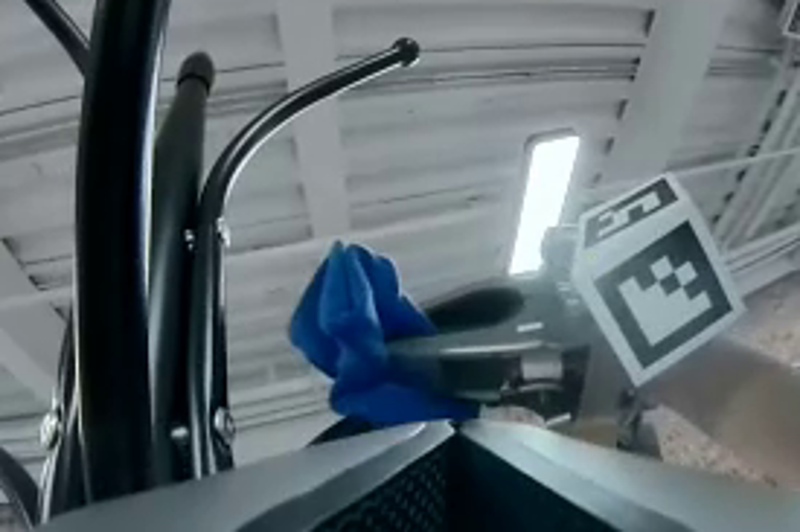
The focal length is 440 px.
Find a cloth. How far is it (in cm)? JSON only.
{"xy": [356, 327], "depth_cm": 21.5}
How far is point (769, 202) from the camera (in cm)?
356.6
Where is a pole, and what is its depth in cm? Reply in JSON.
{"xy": [126, 228], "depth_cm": 7.2}
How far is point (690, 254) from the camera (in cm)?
18.2
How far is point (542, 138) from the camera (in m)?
1.448
